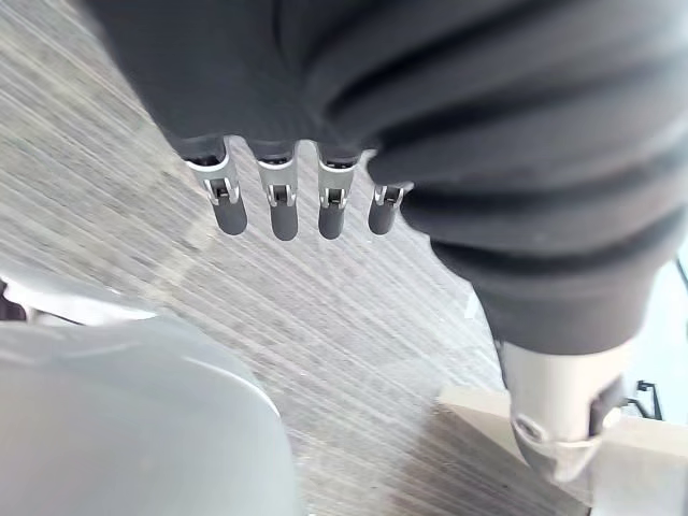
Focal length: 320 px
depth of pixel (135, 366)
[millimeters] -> 180 mm.
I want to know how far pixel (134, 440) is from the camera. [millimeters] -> Its depth is about 144 mm.
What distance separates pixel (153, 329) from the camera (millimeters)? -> About 233 mm.
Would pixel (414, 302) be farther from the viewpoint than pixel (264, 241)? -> yes
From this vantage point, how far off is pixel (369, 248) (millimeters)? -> 747 mm.
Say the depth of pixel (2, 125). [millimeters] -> Pixel (2, 125) sits about 447 mm away.
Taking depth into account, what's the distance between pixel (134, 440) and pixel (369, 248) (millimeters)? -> About 629 mm, straight-line.
